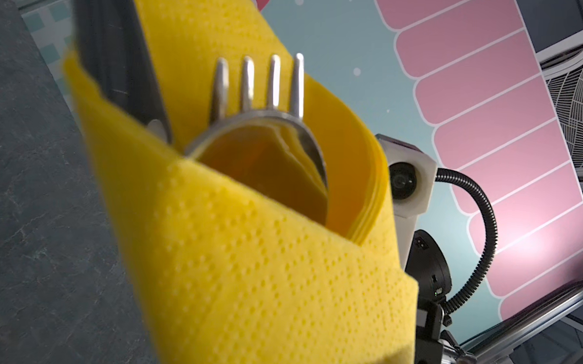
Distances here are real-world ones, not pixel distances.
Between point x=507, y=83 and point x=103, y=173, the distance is 84.6 centimeters.
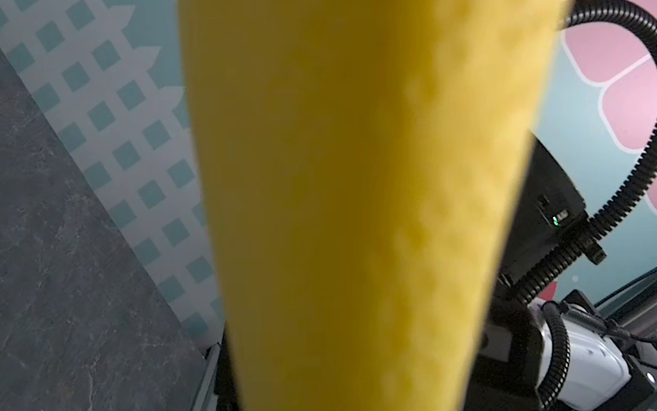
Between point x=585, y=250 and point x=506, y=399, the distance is 8.8 centimeters.
